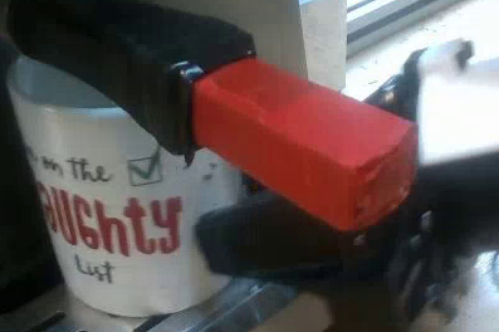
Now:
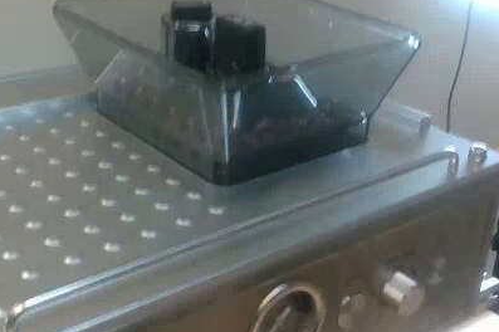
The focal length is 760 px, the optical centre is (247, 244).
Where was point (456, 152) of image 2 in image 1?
out of view
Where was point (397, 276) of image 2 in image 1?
out of view
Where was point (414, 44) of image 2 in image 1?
out of view
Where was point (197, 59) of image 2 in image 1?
out of view
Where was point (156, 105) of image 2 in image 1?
out of view
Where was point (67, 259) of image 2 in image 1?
out of view
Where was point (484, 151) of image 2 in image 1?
out of view
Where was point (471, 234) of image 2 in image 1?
out of view
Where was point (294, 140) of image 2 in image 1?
out of view
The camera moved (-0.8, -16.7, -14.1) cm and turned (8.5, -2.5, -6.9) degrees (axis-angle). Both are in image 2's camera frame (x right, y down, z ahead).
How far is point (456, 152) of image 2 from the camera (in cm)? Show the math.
In image 1: out of view, so can't triangulate
Estimated depth ≈ 40.1 cm
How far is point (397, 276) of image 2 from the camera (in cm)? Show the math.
In image 1: out of view, so can't triangulate
Estimated depth ≈ 37.7 cm
